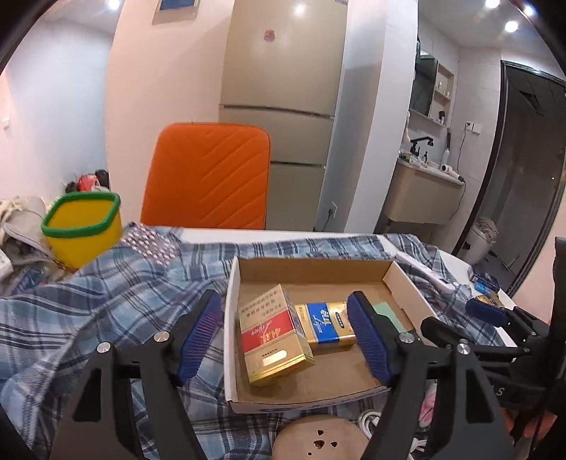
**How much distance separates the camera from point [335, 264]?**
From the viewpoint of this photo, point [335, 264] is 29.8cm away.

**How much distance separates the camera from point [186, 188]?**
From the viewpoint of this photo, point [186, 188] is 54.2cm away.

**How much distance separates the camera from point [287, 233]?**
From the viewpoint of this photo, point [287, 233] is 42.1cm away.

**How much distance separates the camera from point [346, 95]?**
From the viewpoint of this photo, point [346, 95] is 120.0cm away.

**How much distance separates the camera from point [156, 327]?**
From the viewpoint of this photo, point [156, 327] is 17.7cm away.

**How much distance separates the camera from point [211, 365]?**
From the viewpoint of this photo, point [211, 365] is 18.3cm away.

